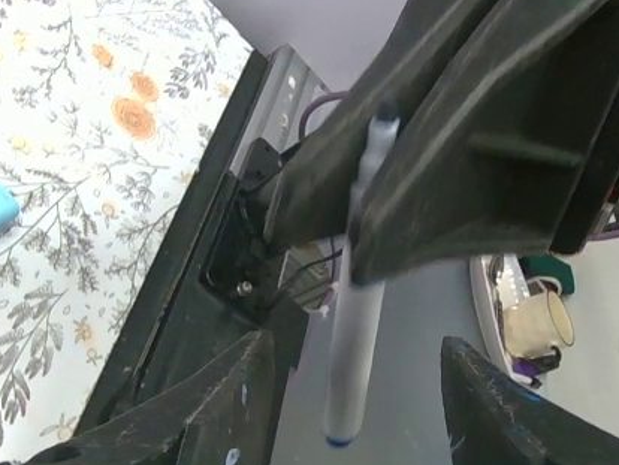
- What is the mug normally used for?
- It is normally used for drinking hot drinks such as tea or coffee.
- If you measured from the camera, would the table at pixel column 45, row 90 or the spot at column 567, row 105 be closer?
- The spot at column 567, row 105
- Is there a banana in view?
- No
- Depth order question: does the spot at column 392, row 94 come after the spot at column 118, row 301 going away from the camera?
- Nope
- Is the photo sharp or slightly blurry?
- Slightly blurry
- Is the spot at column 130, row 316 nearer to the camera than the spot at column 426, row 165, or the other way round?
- The spot at column 426, row 165
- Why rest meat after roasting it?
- Resting lets the juices settle so the meat stays moist when cut.
